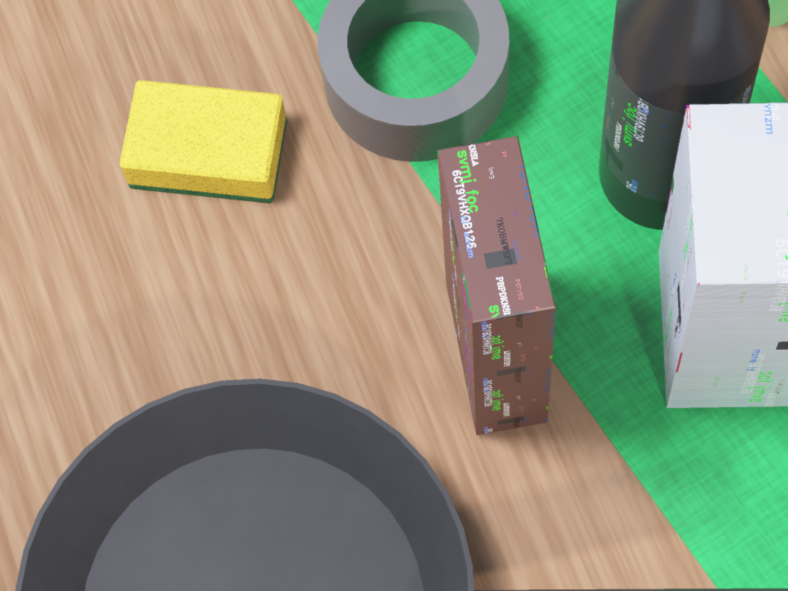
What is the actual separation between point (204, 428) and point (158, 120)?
186 millimetres

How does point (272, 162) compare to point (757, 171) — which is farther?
point (272, 162)

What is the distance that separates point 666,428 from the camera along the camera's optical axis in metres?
1.122

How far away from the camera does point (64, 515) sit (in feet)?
3.565

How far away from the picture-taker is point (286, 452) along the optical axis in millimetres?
1124

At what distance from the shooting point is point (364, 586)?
3.592 ft

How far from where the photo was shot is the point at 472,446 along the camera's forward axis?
3.690ft

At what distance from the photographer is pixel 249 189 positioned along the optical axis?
45.96 inches

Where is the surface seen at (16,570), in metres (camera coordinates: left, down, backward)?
(0.206, 0.151, -1.111)

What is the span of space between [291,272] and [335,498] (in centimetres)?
13.8

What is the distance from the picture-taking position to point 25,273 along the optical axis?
1.175m

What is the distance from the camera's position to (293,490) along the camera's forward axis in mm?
1116

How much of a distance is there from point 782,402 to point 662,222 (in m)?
0.124

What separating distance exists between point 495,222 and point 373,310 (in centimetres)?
19.5

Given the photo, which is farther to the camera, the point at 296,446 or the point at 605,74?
the point at 605,74

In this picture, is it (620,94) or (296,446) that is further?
(296,446)

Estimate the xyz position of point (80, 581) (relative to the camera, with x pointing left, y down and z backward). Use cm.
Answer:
(16.9, 15.5, -110.0)
